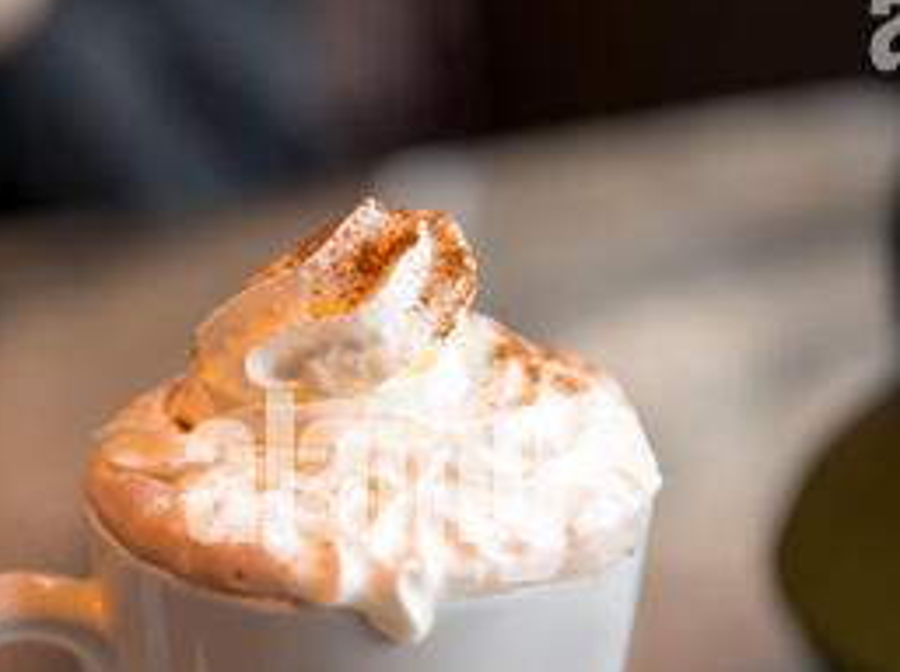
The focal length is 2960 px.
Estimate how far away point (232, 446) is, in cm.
45.8
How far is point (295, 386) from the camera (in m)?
0.46
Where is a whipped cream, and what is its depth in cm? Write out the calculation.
Location: (376, 439)
Edge pixels: (110, 432), (649, 453)
Span in pixels = sqrt((649 - 110)^2 + (453 - 432)^2) = 539 px
True span: about 8.3 cm
Depth = focal length * true span / span in pixels = 2960 * 8.3 / 539 = 45.6 cm
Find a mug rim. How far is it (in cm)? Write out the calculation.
Location: (351, 614)
Edge pixels: (92, 530), (639, 558)
Span in pixels = sqrt((639 - 92)^2 + (558 - 530)^2) = 548 px
True span: about 8.1 cm
Depth = focal length * true span / span in pixels = 2960 * 8.1 / 548 = 43.8 cm
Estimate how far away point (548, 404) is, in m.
0.46
